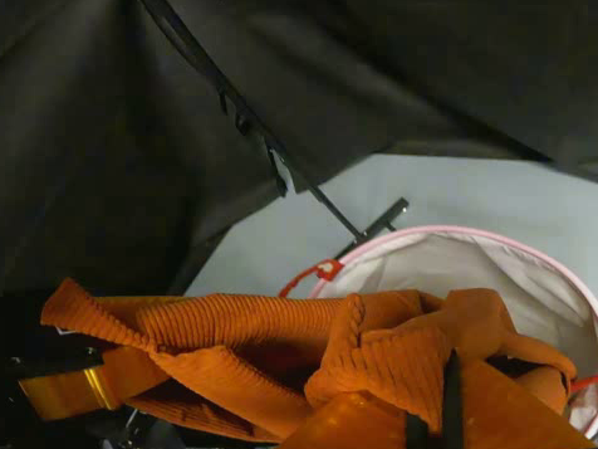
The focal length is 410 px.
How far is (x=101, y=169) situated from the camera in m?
0.966

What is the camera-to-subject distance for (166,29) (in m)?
0.872

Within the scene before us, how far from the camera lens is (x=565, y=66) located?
0.488m

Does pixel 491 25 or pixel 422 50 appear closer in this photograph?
pixel 491 25

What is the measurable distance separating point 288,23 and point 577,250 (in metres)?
0.914

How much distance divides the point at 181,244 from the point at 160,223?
133 millimetres

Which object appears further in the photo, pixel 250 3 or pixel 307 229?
pixel 307 229

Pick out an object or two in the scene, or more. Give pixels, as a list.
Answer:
- dark pole (176, 28)

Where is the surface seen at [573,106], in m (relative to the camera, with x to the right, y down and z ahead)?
(0.481, -0.238, 0.563)

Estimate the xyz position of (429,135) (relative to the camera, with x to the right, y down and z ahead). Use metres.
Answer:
(0.339, -0.268, 0.996)

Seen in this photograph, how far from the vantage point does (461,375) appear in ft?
0.380

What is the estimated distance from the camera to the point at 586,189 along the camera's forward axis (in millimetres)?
810

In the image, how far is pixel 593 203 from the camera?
2.592 feet

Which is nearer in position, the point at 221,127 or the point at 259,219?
the point at 221,127

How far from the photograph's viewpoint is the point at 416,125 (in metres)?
0.962

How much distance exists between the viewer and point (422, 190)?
1.146m

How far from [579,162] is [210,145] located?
3.318 feet

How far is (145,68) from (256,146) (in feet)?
1.643
